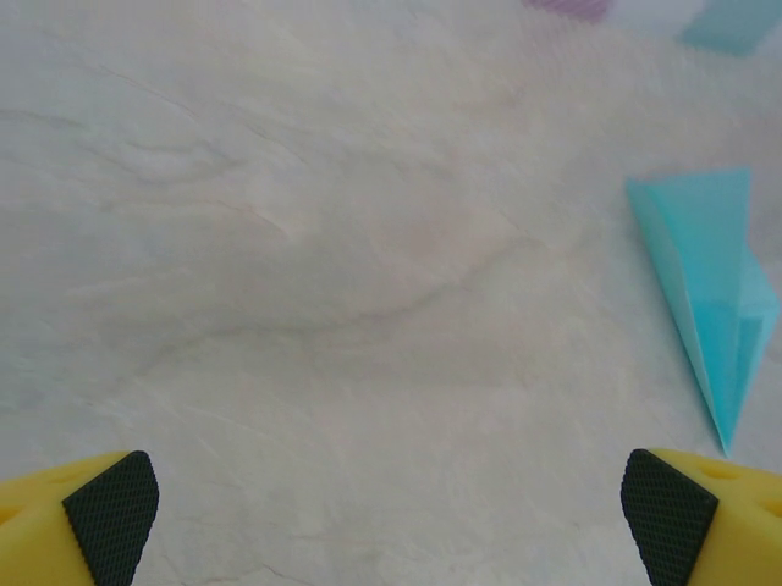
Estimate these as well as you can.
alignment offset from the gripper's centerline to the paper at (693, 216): 222 millimeters to the right, 27 millimeters down
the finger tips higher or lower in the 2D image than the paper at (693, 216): lower
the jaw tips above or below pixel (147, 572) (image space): above
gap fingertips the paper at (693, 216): 345 millimeters
